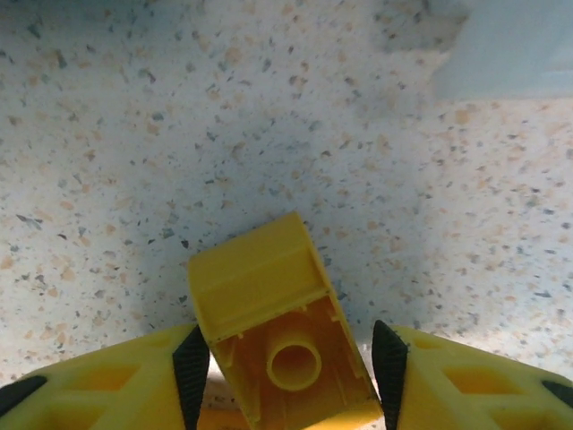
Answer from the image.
1. Is point (149,298) less than 5.8 cm from the camera?
No
2. How far off is the orange brick @ (269,327) from the table @ (269,134)? Tell me briefly.
Best guess: 5.0 cm.
3. What is the distance between the camera and the table @ (269,134)? Tell me briefly.
Roughly 9.6 cm from the viewpoint.
4. For this image, determine the depth of the orange brick @ (269,327). Answer in a sentence.
That's 8.5 cm.
5. What distance separates point (277,289) from point (252,105)? Answer in a sentence.
They're about 4.9 cm apart.
